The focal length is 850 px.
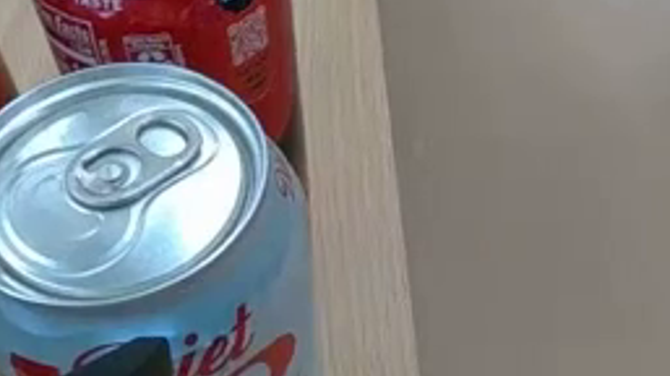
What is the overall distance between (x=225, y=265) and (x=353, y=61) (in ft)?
0.565

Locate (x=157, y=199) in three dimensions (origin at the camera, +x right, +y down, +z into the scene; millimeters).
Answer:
(-29, 2, 142)

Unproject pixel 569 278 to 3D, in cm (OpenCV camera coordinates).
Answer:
(9.1, 3.5, 32.4)

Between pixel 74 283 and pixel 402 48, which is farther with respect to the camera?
pixel 402 48

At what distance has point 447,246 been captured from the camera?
0.335m

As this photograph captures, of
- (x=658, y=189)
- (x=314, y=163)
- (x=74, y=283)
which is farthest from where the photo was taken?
(x=658, y=189)

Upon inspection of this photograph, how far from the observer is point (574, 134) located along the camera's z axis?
1.207 feet

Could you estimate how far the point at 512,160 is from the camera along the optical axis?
0.361m

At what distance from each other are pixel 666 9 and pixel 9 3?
303 mm

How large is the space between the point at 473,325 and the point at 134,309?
0.202 m

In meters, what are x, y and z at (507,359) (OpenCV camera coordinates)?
(0.063, 0.062, 0.305)

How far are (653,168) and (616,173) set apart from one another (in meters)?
0.016

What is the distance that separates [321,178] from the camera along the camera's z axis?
26.1cm

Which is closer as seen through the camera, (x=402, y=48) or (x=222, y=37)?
(x=222, y=37)

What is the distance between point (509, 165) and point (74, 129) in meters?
0.240

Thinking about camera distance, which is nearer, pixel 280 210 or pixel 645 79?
pixel 280 210

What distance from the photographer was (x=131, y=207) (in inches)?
5.57

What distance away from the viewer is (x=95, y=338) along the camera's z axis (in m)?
0.135

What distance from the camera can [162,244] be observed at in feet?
0.449

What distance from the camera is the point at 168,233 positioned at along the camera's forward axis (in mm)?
138

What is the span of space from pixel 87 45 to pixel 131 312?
3.78 inches

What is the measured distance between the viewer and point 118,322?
0.133 metres

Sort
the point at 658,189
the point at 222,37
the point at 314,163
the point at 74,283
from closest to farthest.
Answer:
the point at 74,283 < the point at 222,37 < the point at 314,163 < the point at 658,189
